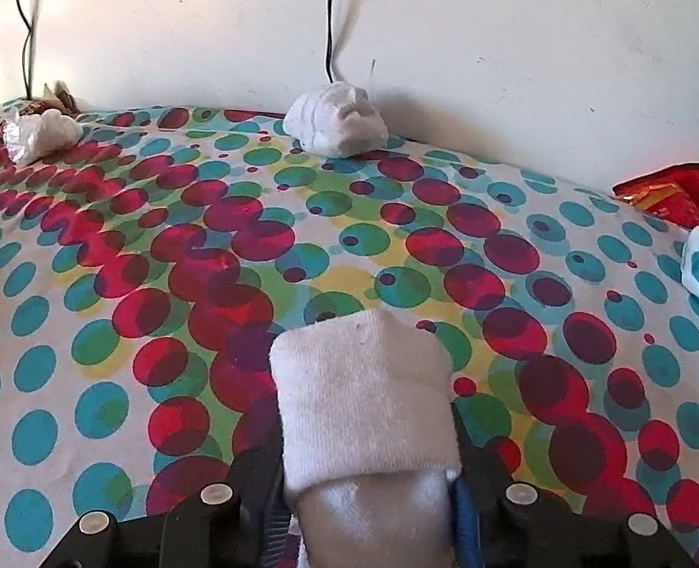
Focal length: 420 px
What is the depth value of point (x=149, y=51)?
=> approx. 0.287 metres
For point (x=380, y=154) and the folded white terry sock seen at (x=360, y=412), which is farther from the camera?
=> point (x=380, y=154)
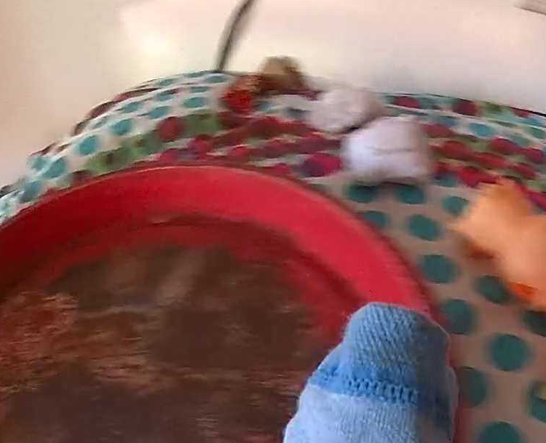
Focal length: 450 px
What is the depth value of point (x=315, y=230)?
=> approx. 0.256 metres
For point (x=212, y=118) and point (x=245, y=184), which is farther from the camera?
=> point (x=212, y=118)
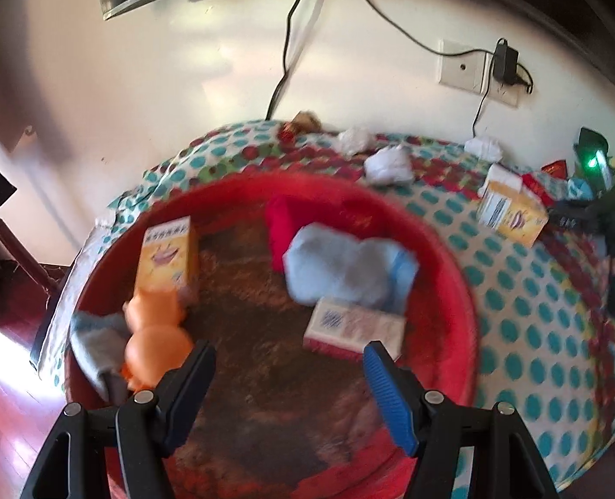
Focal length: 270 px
What is the depth value of the red basin seen at (x=458, y=284)?
=> approx. 0.176 metres
For point (x=351, y=286) and point (x=191, y=159), which is farther from the camera?
=> point (x=191, y=159)
